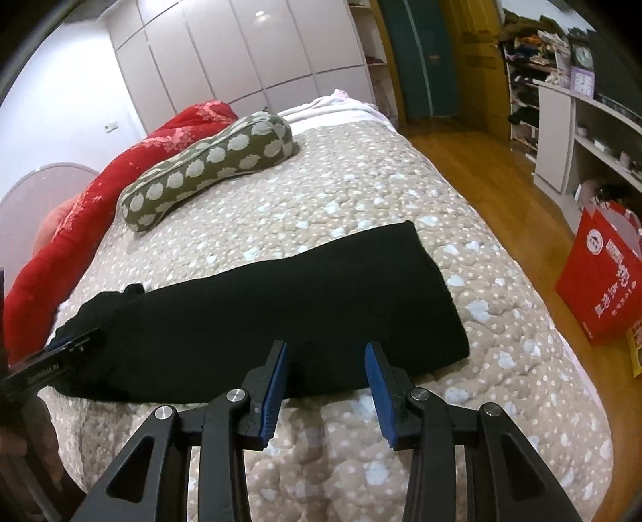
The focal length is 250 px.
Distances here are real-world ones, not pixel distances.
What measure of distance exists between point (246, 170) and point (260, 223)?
220mm

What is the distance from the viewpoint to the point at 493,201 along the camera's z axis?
3.384 feet

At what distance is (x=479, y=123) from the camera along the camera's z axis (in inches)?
72.65

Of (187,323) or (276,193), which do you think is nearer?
(187,323)

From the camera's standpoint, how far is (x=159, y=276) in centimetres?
27.6

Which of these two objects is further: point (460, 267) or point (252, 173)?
point (252, 173)

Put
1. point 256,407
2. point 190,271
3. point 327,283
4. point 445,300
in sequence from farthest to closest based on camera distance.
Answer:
1. point 190,271
2. point 327,283
3. point 445,300
4. point 256,407

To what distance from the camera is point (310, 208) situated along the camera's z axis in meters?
0.258

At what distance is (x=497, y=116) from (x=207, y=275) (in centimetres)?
268.1

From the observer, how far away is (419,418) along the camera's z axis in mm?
68

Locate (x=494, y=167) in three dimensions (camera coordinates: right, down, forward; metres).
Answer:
(1.196, -0.818, 1.266)

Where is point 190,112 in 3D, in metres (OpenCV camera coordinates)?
(-0.702, -0.918, 0.940)

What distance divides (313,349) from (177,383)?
0.107 m

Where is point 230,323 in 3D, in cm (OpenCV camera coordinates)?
(-6.1, 2.5, 15.6)

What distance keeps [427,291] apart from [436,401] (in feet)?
0.242

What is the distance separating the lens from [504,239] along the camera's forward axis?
33.58 inches

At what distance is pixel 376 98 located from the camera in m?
1.991

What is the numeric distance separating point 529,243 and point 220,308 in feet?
3.886

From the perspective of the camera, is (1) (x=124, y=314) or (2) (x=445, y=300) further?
(1) (x=124, y=314)

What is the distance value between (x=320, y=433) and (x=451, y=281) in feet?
0.425

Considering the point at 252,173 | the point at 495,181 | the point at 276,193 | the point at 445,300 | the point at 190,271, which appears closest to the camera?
the point at 445,300

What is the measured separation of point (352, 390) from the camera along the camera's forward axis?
0.129 m

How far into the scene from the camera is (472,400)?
0.349 feet
